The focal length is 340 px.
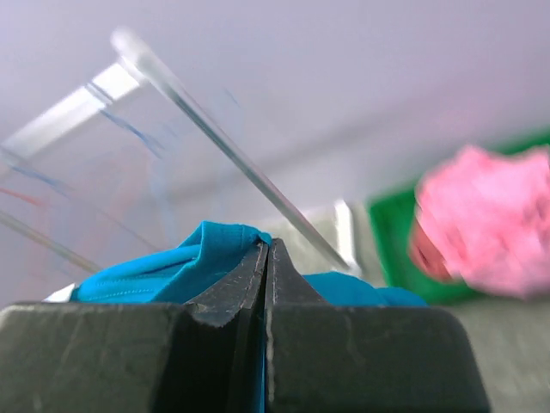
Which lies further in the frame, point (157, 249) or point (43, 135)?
point (157, 249)

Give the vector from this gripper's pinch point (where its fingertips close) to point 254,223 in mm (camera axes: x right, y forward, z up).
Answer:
(-72, 822, -34)

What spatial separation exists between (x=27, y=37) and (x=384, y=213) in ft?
2.49

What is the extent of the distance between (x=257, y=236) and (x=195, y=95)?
587 millimetres

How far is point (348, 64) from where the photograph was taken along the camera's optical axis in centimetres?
58.2

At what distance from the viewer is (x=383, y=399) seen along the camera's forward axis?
29 millimetres

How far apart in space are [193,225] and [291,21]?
0.66 meters

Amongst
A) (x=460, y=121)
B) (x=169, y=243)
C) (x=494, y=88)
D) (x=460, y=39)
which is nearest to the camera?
(x=460, y=39)

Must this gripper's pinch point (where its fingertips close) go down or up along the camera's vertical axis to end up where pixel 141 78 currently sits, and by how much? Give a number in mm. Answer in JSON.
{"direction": "up", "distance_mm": 164}

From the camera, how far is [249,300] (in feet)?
0.26

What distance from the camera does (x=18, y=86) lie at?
2.217 feet

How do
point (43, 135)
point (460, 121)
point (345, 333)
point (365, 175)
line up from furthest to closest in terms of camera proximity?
point (365, 175)
point (460, 121)
point (43, 135)
point (345, 333)

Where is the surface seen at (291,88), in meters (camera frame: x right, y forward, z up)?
(0.019, 0.630, 0.217)

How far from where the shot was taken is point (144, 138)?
0.76 m

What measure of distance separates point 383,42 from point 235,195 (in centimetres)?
50.7

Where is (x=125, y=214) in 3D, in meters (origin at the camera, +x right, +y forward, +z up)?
(-0.464, 0.995, -0.029)

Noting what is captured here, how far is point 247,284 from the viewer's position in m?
0.09

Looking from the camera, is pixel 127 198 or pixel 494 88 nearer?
pixel 494 88

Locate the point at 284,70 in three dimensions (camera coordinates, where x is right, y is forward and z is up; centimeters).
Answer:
(0.6, 60.3, 24.1)

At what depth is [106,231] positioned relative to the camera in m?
0.96

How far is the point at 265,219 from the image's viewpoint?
0.95 metres

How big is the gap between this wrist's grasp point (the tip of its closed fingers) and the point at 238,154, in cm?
32.9

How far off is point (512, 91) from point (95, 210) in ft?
3.38

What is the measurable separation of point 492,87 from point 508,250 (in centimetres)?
28.8

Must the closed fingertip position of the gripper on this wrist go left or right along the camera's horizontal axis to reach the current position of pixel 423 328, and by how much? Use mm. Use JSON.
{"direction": "right", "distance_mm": 19}

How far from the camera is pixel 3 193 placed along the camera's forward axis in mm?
767
